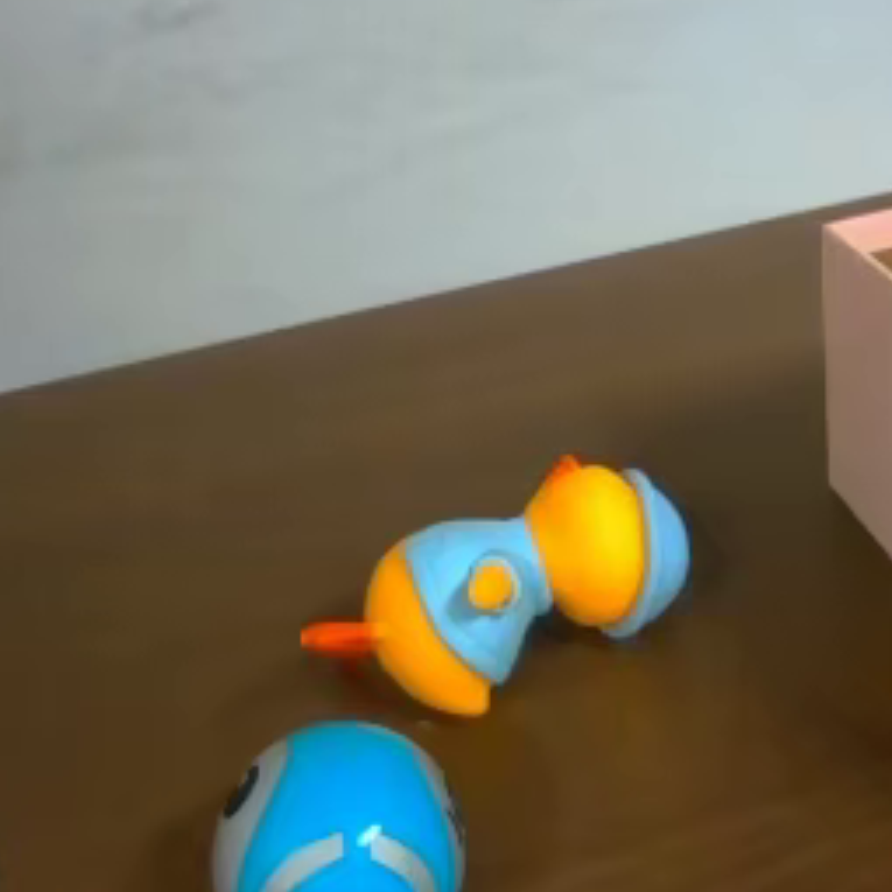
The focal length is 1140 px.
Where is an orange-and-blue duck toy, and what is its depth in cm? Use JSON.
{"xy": [582, 561], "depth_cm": 34.6}
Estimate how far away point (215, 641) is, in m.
0.40
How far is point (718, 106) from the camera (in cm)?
61.4
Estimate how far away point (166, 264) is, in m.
0.60
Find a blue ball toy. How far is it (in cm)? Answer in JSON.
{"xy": [341, 830], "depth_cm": 25.0}
